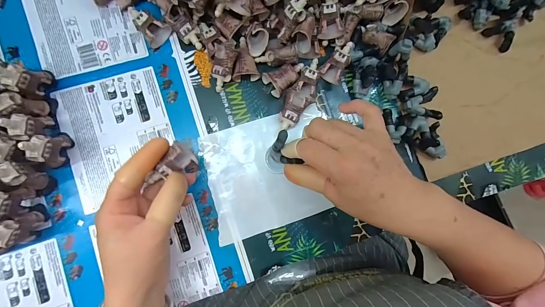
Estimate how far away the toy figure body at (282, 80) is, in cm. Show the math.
Endpoints: (303, 63), (272, 95)
Actual size ≈ 5.1 cm
Size in the image = √((303 − 272)² + (95 − 63)²) = 45 px
Focal length ≈ 260 px
Distance from the camera = focal length × actual size ÷ size in the image = 260 × 5.1 ÷ 45 = 29.5 cm
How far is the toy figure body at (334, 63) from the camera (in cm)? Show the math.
Endpoints: (349, 41), (328, 82)
Actual size ≈ 5.4 cm
Size in the image = √((349 − 328)² + (82 − 41)²) = 46 px
Distance from the camera = focal length × actual size ÷ size in the image = 260 × 5.4 ÷ 46 = 30.5 cm
